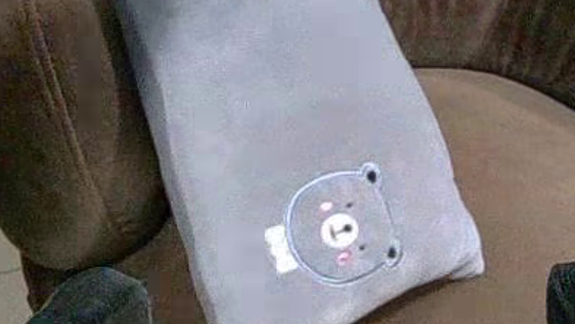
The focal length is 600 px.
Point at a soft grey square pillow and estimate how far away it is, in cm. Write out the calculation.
Pixel: (303, 153)
Endpoints: (157, 146), (411, 72)
Span in pixels = √((411 − 157)² + (146 − 72)²) = 265 px
Actual span ≈ 19.9 cm
Depth = focal length × actual span ÷ span in pixels = 600 × 19.9 ÷ 265 = 45.1 cm
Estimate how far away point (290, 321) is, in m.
0.403
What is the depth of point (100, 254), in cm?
49.6
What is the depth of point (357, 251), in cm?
41.2
